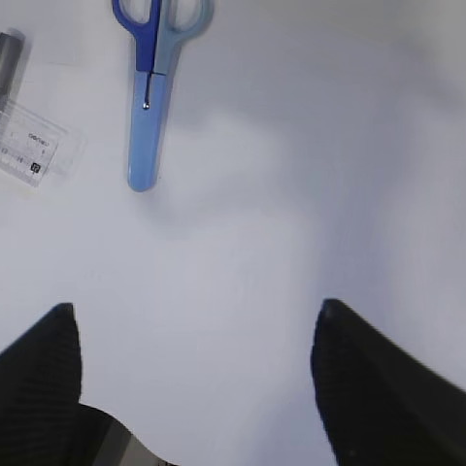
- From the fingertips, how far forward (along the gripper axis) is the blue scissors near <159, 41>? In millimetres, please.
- about 185 millimetres
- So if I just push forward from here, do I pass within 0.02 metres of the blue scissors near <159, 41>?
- no
